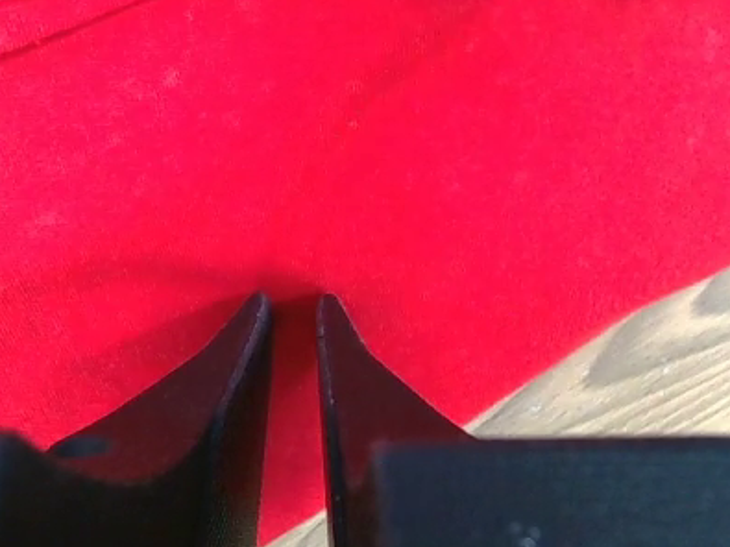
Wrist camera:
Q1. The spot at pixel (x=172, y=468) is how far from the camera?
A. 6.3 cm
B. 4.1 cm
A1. A.

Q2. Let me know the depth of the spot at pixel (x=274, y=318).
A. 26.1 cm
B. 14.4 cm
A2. B.

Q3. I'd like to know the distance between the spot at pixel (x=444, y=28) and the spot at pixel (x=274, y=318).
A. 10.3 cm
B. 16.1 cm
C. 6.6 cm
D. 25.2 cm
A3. C.

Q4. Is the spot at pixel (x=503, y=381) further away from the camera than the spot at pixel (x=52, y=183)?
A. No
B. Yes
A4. B.

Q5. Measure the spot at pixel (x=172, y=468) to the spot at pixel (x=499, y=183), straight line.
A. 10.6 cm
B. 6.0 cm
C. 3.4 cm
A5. A.

